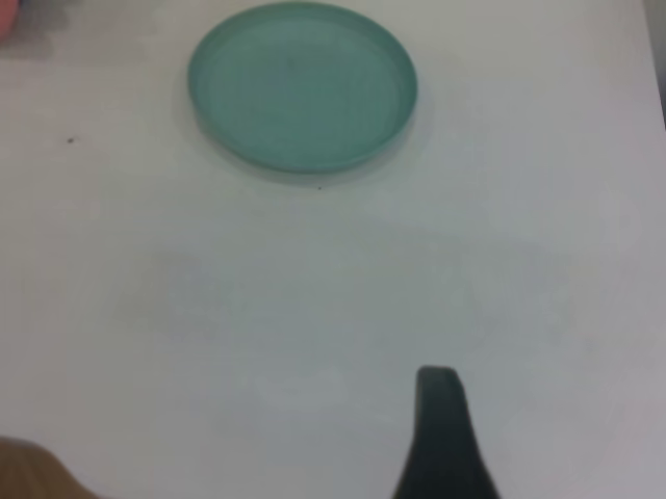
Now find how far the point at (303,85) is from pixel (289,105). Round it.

3 cm

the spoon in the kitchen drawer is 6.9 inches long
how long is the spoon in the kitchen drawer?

the spoon in the drawer is 6.9 inches long.

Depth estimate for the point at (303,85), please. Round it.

58 cm

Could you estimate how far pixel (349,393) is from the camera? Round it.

44 cm

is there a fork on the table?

no, there isn't

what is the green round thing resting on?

the white table

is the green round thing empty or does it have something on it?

it's empty.

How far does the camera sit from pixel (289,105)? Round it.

57 cm

